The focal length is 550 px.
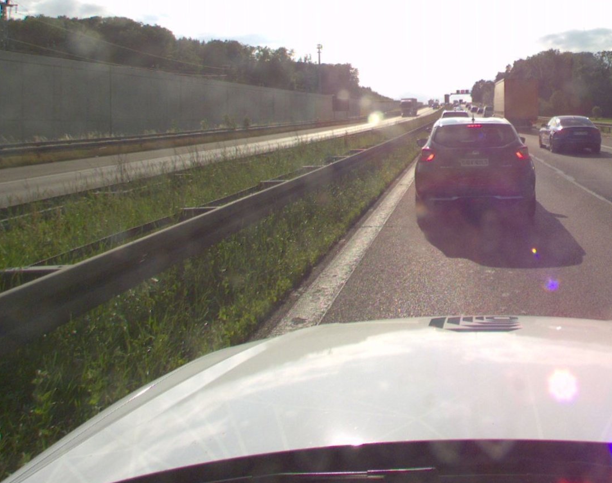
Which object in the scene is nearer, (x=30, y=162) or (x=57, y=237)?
(x=57, y=237)

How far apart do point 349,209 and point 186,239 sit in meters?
4.07

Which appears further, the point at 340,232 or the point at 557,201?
the point at 557,201

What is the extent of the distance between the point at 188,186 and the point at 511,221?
14.9 feet

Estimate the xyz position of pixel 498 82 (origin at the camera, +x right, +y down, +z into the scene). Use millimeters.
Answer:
(13885, -11087, 37414)

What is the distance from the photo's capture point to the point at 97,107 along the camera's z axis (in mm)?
42197

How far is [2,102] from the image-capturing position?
34.9 meters

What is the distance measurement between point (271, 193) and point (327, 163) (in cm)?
332

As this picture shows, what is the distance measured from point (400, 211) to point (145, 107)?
42.7 meters

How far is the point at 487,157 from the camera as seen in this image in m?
7.11

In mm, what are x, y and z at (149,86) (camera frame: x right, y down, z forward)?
(-12226, -12497, 48024)

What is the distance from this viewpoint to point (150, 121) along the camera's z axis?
4844 centimetres

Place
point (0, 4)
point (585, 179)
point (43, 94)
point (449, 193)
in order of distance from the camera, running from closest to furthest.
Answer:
point (449, 193) < point (585, 179) < point (43, 94) < point (0, 4)

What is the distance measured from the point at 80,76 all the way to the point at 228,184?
120 ft

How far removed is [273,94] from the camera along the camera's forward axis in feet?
248

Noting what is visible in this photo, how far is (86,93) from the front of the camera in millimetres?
40994

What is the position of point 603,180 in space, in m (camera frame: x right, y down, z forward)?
(6.29, -1.06, 10.63)

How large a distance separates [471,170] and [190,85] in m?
50.6

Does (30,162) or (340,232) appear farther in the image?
(30,162)

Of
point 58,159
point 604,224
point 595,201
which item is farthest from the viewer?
point 58,159

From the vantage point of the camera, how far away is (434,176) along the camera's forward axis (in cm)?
745

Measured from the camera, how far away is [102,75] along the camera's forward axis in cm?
4230

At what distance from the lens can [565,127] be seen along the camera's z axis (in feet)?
57.7
